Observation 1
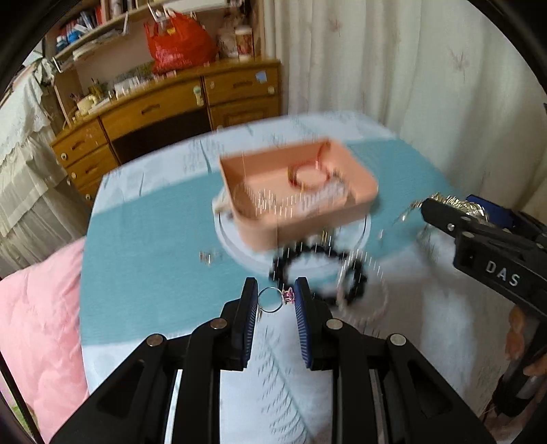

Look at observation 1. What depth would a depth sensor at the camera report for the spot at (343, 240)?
23.8 centimetres
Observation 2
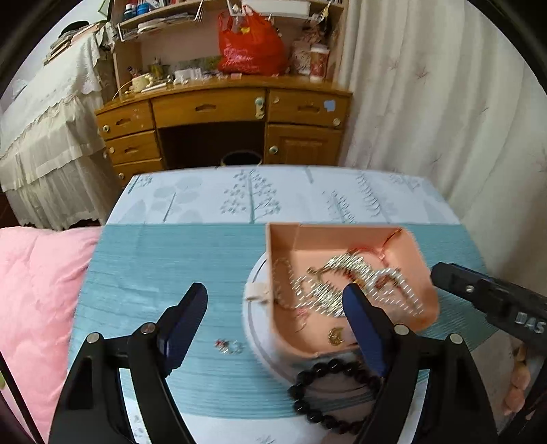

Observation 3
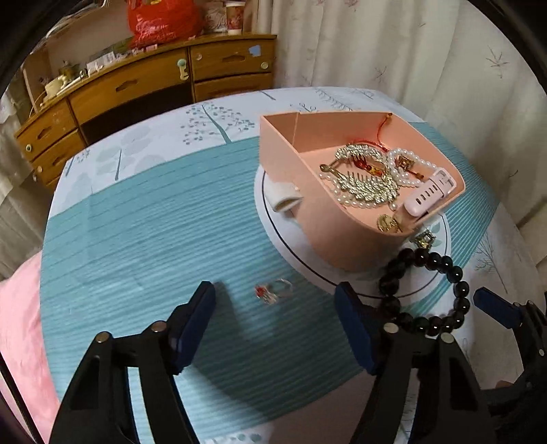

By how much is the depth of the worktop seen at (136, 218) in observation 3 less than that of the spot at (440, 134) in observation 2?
21.2 centimetres
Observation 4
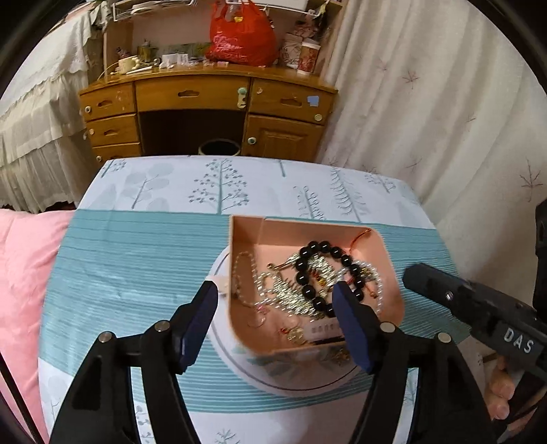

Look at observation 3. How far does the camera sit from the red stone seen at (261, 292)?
12.5 centimetres
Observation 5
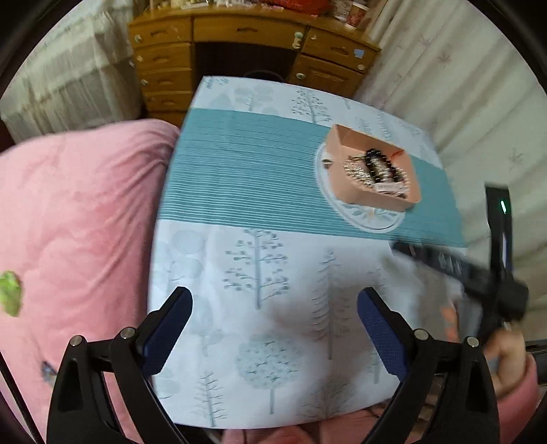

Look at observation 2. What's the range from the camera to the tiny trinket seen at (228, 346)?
17.6 centimetres
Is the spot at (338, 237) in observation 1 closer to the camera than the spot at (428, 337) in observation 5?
No
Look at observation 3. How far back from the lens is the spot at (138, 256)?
13.1 centimetres
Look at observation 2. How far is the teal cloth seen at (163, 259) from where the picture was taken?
23.3 centimetres
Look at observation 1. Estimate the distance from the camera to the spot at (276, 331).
18.1 centimetres
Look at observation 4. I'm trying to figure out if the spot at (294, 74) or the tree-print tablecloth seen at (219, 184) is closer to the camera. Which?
The tree-print tablecloth seen at (219, 184)
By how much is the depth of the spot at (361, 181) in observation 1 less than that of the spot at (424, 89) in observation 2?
9.9 centimetres
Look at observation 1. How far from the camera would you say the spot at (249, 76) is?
72.7 centimetres
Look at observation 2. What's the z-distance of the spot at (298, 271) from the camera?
23.1 centimetres
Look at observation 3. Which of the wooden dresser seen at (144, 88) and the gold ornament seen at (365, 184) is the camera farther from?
The wooden dresser
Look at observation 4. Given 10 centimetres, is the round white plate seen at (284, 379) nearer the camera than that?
No
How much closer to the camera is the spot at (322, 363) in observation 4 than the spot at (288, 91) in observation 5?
22.1 centimetres
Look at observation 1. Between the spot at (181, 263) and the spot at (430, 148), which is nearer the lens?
The spot at (181, 263)
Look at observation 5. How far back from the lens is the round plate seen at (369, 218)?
32.7 centimetres
